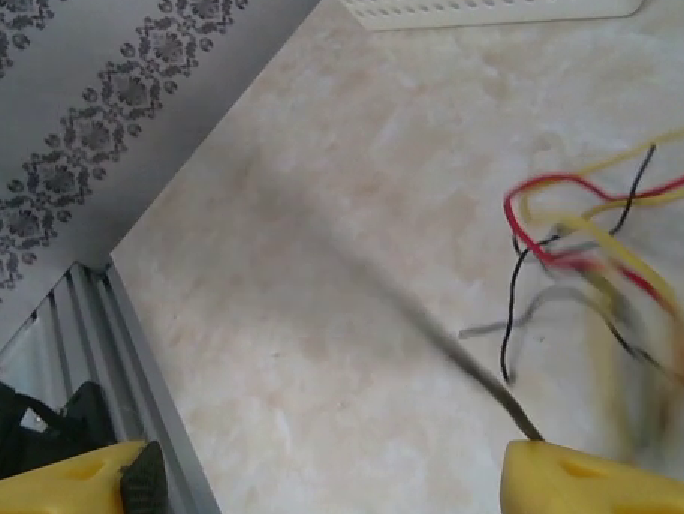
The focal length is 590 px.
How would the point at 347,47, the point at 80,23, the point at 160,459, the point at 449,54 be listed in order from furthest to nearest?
1. the point at 80,23
2. the point at 347,47
3. the point at 449,54
4. the point at 160,459

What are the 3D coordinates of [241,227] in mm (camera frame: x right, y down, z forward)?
(-78, -23, 458)

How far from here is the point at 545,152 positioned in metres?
0.306

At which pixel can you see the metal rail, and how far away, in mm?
(150, 376), 440 mm

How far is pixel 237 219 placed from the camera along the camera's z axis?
0.470 metres

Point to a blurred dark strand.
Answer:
(494, 390)

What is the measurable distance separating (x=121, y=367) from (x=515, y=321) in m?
0.343

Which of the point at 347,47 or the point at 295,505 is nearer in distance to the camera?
the point at 295,505

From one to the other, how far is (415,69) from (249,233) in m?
0.171

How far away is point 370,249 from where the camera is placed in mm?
351

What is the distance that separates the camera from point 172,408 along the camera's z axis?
39.9 centimetres

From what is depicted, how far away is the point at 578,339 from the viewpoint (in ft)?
0.798

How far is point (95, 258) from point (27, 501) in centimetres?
62.9

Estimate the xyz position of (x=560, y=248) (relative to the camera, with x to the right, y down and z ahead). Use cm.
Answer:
(10.0, -0.4, 27.1)

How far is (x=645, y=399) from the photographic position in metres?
0.216

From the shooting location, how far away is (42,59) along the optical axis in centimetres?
55.2

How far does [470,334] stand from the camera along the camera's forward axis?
0.277 m

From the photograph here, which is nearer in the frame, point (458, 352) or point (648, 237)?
point (648, 237)

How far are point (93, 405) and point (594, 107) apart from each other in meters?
0.396
